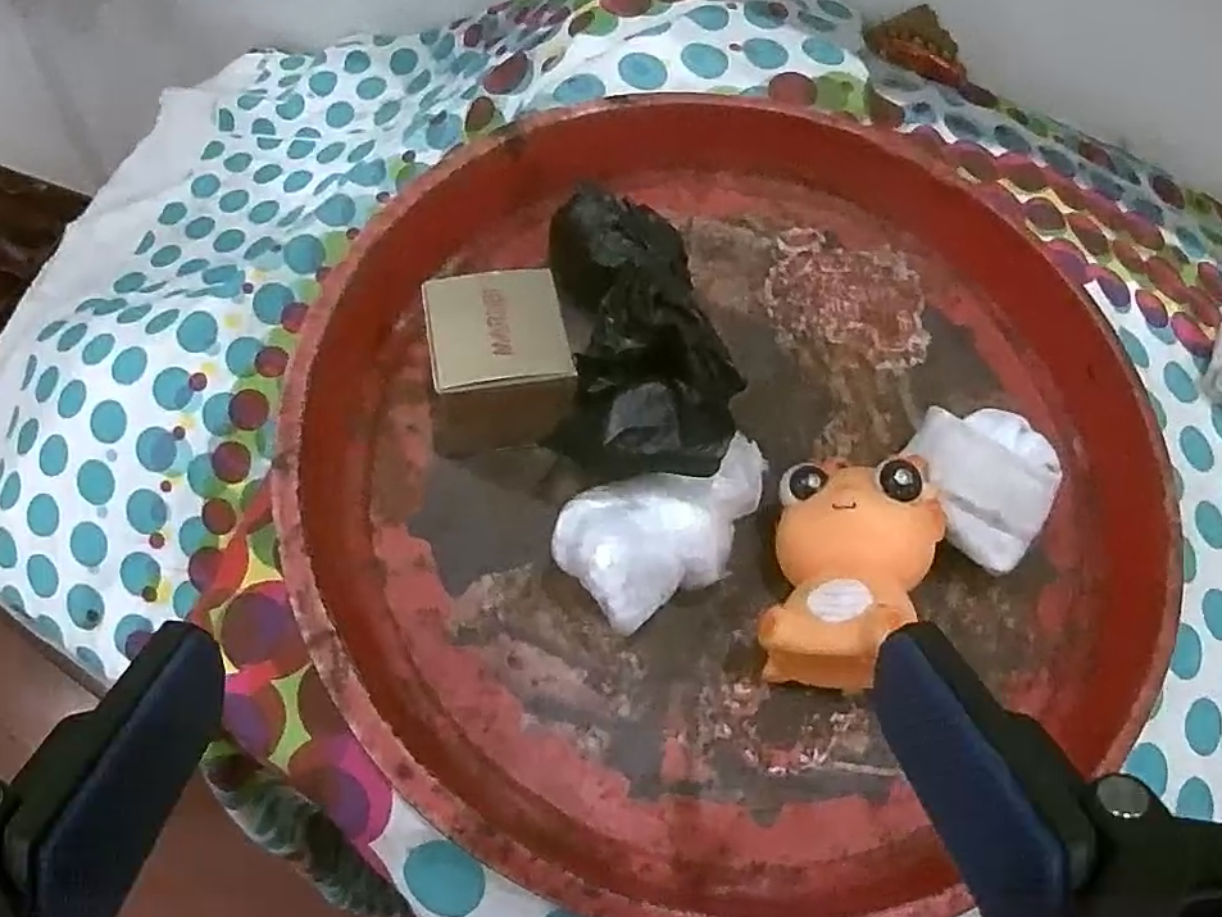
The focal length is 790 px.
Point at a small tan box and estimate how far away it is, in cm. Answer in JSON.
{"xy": [491, 327], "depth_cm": 24.8}
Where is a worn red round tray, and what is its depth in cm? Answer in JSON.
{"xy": [634, 779], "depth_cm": 21.8}
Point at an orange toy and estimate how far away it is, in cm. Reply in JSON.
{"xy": [855, 541], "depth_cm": 21.8}
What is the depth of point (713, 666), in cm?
23.7
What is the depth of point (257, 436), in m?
0.406
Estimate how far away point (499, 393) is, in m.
0.243
